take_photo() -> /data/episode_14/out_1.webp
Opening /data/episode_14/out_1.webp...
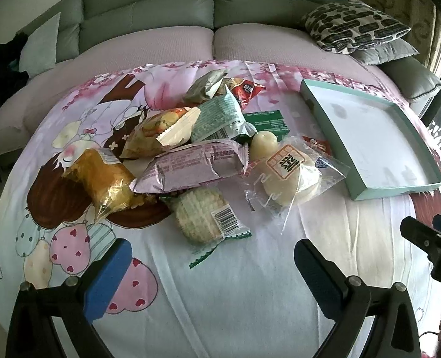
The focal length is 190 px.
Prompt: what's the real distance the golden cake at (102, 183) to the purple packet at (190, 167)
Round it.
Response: Somewhere around 9 cm.

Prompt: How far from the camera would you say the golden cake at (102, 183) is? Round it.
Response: 16 cm or so.

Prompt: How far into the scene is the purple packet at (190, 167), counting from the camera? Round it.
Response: I'd estimate 16 cm.

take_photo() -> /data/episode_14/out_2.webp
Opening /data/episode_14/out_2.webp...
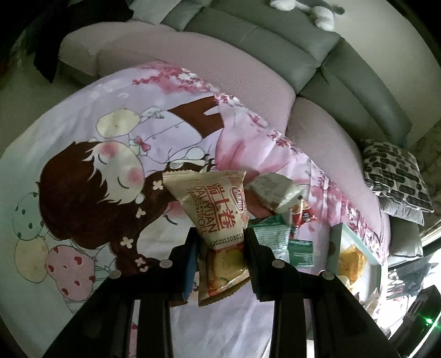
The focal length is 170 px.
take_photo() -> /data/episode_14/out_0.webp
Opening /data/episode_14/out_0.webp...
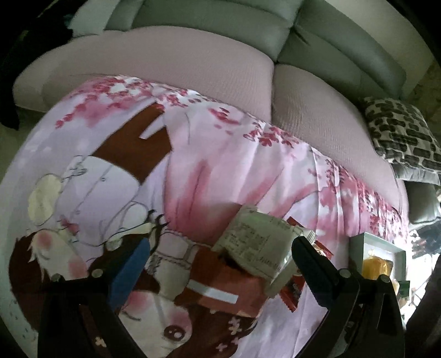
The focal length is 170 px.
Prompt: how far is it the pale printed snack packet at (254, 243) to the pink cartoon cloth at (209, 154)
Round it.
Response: 11 cm

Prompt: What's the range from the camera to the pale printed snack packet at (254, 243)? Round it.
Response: 13 cm.

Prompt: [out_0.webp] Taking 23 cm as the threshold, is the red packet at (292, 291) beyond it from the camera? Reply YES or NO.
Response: NO.

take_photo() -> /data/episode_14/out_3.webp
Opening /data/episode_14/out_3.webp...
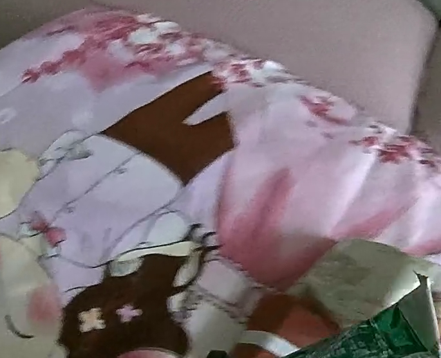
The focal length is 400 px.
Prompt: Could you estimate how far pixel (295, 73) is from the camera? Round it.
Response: It's about 41 cm away.

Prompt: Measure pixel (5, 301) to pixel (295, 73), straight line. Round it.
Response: The distance is about 34 cm.

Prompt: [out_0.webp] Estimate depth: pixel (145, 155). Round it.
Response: Roughly 17 cm.

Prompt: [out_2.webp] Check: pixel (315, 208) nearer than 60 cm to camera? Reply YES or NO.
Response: YES.

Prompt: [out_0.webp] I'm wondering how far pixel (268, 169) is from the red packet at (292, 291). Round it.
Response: approx 15 cm

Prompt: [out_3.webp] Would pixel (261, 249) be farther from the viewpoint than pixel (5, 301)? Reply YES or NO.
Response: YES.

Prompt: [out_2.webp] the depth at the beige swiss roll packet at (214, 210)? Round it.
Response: That's 10 cm.

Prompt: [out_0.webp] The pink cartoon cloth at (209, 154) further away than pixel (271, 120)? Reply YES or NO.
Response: NO.

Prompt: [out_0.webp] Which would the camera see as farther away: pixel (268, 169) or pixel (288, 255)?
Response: Pixel (268, 169) lies farther out.

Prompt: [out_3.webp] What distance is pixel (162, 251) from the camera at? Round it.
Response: 23 cm, roughly.

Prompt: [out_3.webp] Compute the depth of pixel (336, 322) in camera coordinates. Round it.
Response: 18 cm or so.

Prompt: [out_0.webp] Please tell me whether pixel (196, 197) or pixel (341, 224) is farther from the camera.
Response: I'd go with pixel (341, 224).

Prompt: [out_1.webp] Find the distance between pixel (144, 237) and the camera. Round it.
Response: That's 17 cm.

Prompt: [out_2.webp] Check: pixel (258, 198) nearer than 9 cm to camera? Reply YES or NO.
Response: NO.

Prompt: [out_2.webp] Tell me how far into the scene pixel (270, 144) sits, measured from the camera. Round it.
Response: About 31 cm.

